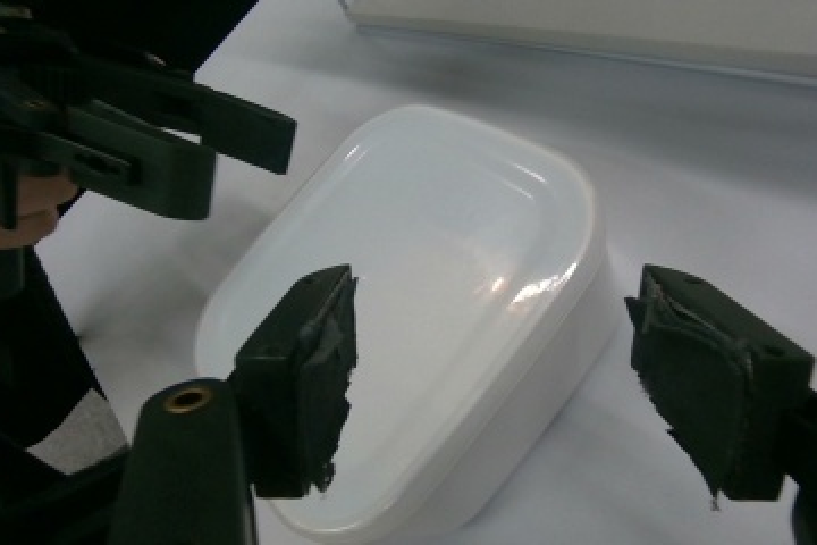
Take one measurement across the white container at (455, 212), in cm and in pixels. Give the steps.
Actual size ~ 12.3 cm
Edge pixels: (275, 221), (539, 432)
Size in pixels = sqrt((539 - 275)**2 + (432 - 221)**2) = 338 px
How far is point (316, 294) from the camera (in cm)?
8.9
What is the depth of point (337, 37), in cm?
36.4
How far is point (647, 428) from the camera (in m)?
0.160
